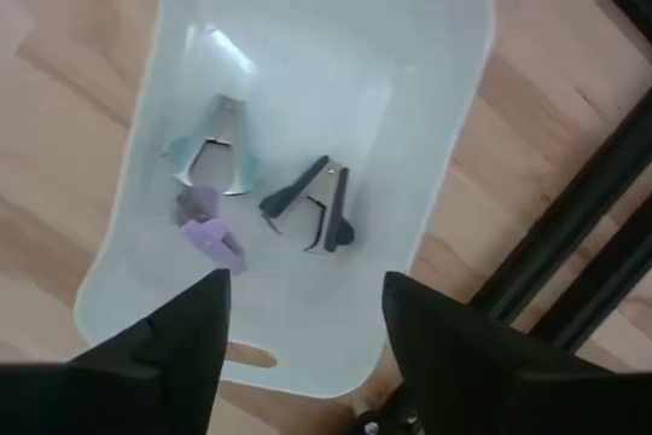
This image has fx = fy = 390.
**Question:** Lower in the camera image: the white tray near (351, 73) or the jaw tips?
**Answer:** the jaw tips

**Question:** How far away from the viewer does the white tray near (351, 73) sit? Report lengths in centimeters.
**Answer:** 21.7

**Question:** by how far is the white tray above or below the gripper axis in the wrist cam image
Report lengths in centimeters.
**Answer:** up 5.6

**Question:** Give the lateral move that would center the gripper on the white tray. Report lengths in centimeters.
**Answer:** right 3.5

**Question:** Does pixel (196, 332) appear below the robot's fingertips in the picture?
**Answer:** yes

